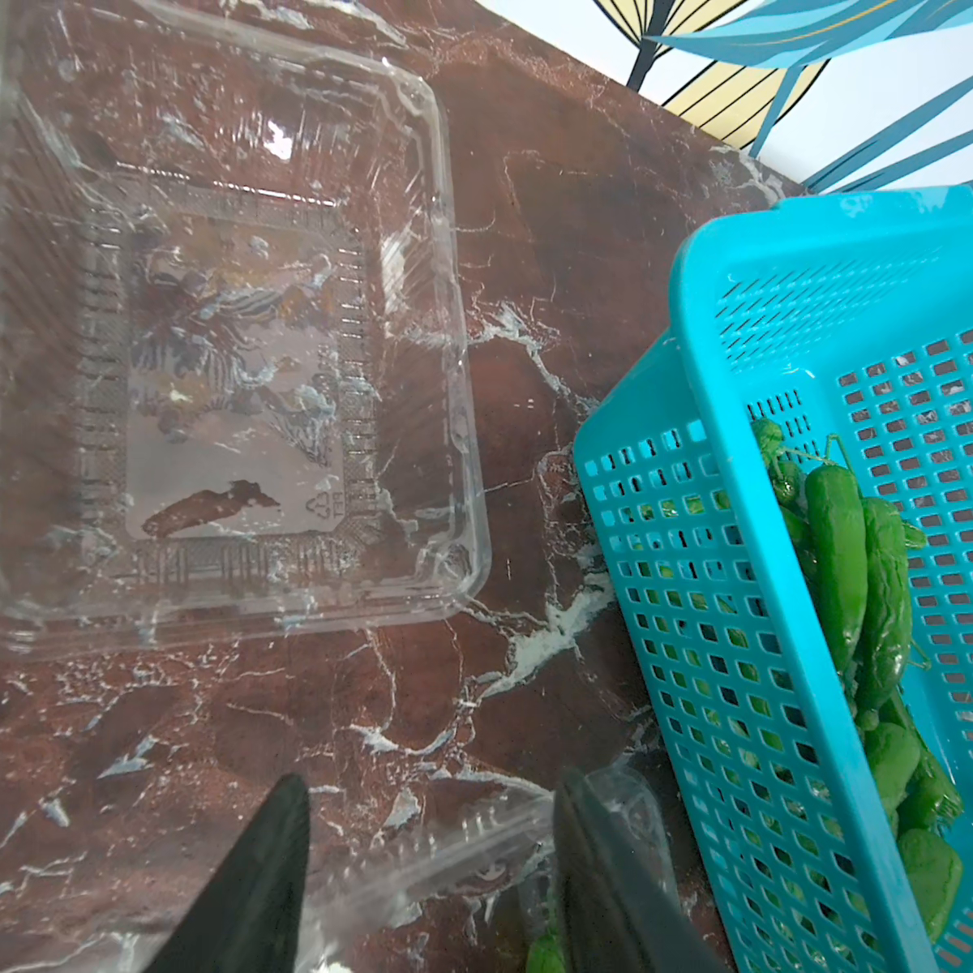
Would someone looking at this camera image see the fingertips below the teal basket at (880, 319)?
Yes.

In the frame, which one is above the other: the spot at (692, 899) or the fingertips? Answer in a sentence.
In the frame, the fingertips are above the spot at (692, 899).

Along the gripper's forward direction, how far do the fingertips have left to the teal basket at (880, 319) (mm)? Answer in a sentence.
Projected onto the approach axis, the distance from the fingertips to the teal basket at (880, 319) comes to 245 millimeters.

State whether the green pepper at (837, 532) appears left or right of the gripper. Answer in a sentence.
The lateral correction needed for the green pepper at (837, 532) is to the right.

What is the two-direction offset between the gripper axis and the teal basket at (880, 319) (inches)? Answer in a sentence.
The in-plane displacement from the gripper axis to the teal basket at (880, 319) amounts to 9.9 inches to the right and 1.1 inches up.

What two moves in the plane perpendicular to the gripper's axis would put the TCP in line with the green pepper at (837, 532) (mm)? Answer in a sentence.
To line the gripper up with the green pepper at (837, 532) in its own frame, it should move 192 millimeters to the right and 46 millimeters down.

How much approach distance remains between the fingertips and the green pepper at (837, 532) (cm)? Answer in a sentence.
The approach-axis offset between the TCP and the green pepper at (837, 532) is 15.6 centimeters.

